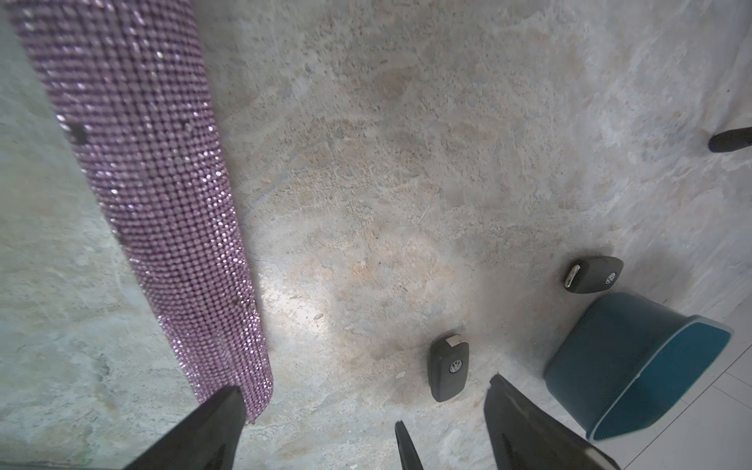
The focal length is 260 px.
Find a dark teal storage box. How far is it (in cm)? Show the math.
Pixel: (635, 353)
Endpoints: (575, 419), (672, 310)
Apparent span = √((672 - 575)² + (419 - 310)²) = 146 px
Real span ≈ 14.0 cm
Depth = focal length · real span / apparent span = 260 · 14.0 / 146 = 24.9 cm
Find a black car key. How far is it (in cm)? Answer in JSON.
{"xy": [593, 273], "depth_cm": 24.1}
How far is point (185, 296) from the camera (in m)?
0.097
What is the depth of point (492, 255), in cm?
20.4
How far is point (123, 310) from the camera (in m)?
0.123
